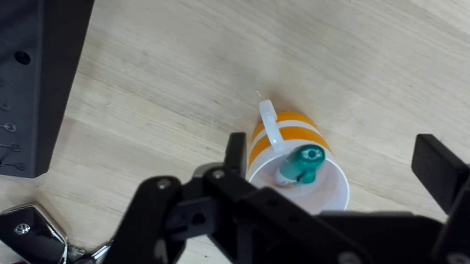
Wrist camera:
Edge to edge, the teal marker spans two centimetres.
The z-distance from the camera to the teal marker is twenty-one centimetres.
